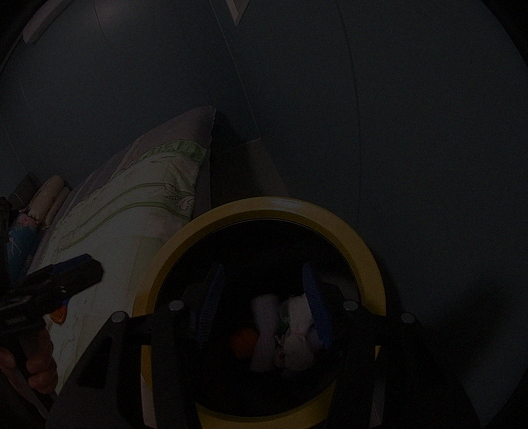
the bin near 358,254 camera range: 17.0 centimeters
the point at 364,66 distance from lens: 11.6 centimeters
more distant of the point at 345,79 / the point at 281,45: the point at 281,45
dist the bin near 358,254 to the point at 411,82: 14.9 centimeters
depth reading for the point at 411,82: 8.1 centimeters
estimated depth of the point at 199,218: 26.7 centimeters
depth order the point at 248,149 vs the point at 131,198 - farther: the point at 248,149
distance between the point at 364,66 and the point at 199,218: 25.8 centimeters
